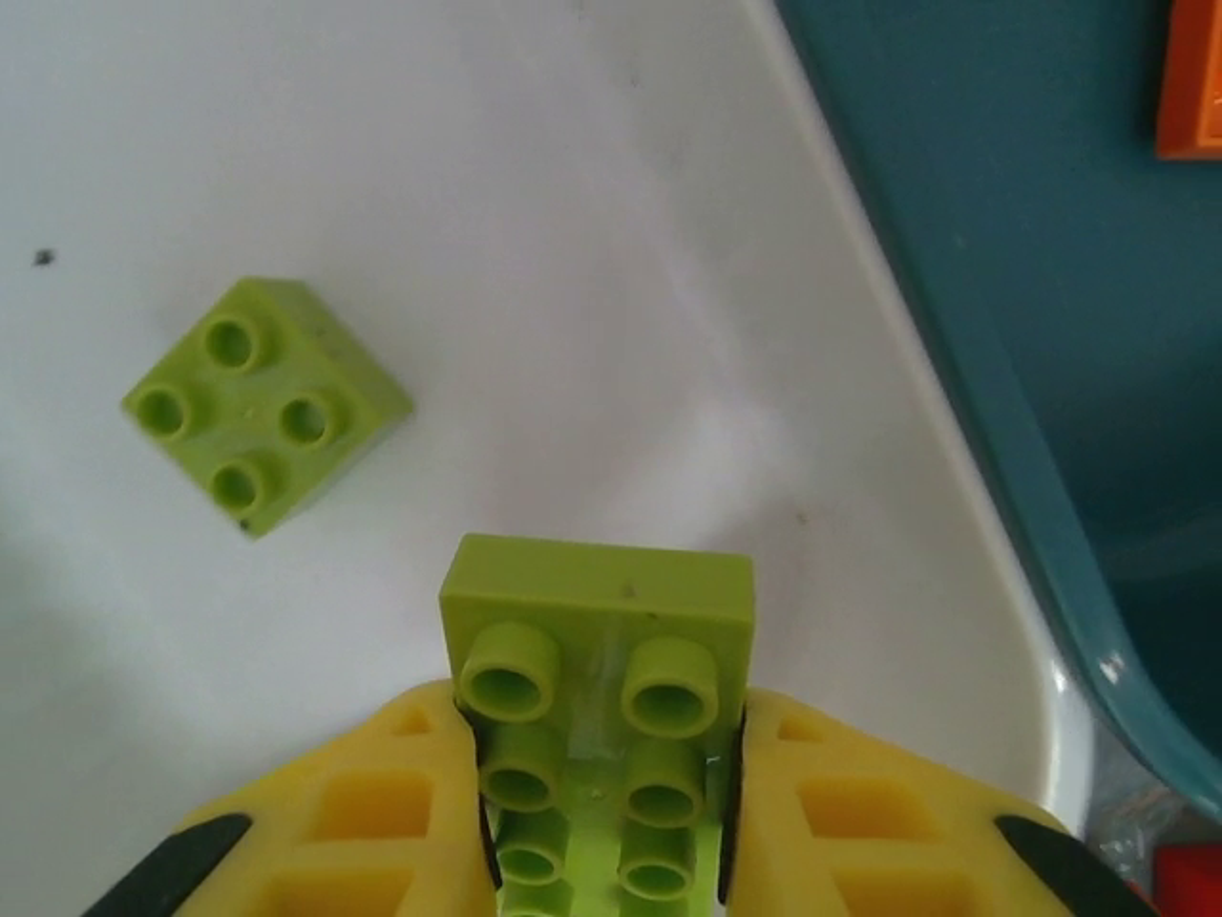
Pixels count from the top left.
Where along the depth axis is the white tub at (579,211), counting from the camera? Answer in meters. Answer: 0.13 meters.
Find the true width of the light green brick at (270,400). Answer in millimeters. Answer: 35 millimeters.
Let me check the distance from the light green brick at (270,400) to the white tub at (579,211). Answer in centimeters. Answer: 6 centimeters.
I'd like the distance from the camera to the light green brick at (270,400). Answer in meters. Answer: 0.12 meters.
